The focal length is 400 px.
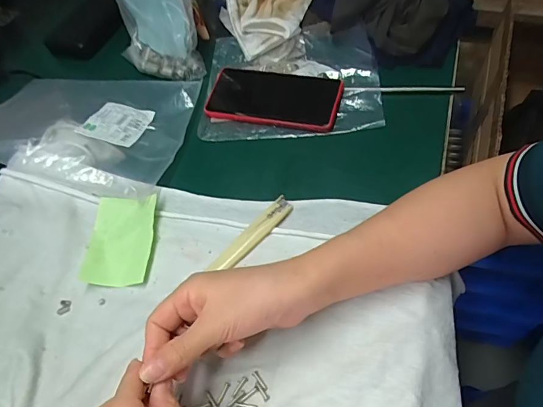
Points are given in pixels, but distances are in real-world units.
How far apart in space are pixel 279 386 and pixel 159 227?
0.676ft

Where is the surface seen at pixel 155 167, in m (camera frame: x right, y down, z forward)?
(-0.127, -0.040, 0.472)

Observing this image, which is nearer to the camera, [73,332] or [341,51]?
[73,332]

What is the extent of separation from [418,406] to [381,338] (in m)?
0.055

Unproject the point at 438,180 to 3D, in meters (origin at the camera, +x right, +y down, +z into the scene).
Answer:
(0.146, -0.020, 0.335)

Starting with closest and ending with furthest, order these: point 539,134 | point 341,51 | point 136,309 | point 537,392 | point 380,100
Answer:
point 537,392 → point 136,309 → point 380,100 → point 341,51 → point 539,134

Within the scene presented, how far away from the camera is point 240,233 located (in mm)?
406

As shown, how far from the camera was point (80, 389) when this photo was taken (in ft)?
1.151

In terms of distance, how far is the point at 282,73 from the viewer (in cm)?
52.9

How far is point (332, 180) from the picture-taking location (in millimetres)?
511

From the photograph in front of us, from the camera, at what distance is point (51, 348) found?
38.1cm

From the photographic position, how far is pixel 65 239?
0.430m

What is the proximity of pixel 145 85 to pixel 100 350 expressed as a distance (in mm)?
338

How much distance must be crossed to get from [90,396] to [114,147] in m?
0.259

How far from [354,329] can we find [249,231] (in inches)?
5.42

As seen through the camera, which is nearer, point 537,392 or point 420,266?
point 537,392

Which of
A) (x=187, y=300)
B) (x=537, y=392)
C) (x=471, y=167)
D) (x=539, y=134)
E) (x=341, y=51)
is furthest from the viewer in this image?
(x=539, y=134)

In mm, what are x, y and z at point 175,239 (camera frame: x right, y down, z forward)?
(-94, 36, 422)

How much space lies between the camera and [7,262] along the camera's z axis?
1.366 feet

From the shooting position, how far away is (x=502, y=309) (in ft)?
2.555

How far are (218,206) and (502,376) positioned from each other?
87.0 cm

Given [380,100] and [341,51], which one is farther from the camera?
[341,51]

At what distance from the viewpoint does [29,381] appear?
36.4 centimetres
